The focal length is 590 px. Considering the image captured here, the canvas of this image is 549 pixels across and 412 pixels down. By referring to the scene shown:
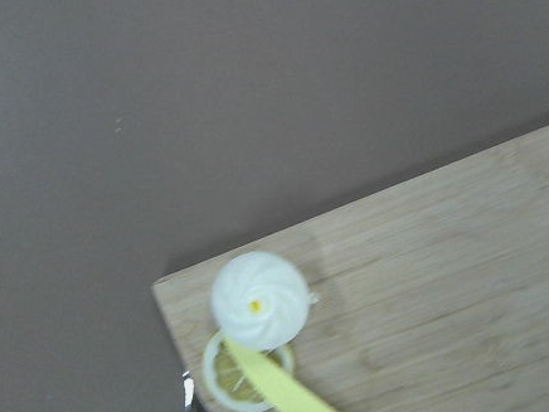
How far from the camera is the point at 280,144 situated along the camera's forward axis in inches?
15.42

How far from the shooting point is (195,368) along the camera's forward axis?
0.390 m

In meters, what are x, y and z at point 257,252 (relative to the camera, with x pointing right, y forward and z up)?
(-0.010, 0.364, -0.029)

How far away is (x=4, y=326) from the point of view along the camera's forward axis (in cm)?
42.6

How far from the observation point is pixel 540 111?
1.200 feet

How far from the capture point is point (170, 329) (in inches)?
16.01

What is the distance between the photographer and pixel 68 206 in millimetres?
415

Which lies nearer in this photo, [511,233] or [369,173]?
[511,233]

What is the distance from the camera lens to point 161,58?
1.316ft

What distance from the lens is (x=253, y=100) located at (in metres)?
0.393

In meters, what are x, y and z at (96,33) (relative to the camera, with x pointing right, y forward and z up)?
(-0.124, 0.407, 0.120)

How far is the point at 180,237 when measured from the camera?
1.326 ft

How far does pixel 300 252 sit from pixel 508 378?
0.150m

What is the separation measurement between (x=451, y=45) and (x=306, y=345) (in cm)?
21.5

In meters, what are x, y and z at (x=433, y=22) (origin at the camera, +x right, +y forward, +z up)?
(0.104, 0.373, 0.120)

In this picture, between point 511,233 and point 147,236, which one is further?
point 147,236

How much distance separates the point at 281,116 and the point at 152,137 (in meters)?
0.090

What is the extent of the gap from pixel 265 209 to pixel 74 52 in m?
0.173

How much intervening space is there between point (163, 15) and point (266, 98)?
0.304 feet

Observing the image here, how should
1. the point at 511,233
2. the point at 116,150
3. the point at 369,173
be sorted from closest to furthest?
the point at 511,233, the point at 369,173, the point at 116,150

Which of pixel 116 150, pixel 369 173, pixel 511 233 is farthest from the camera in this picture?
pixel 116 150

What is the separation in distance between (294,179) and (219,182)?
51 mm

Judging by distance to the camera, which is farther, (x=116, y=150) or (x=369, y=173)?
(x=116, y=150)
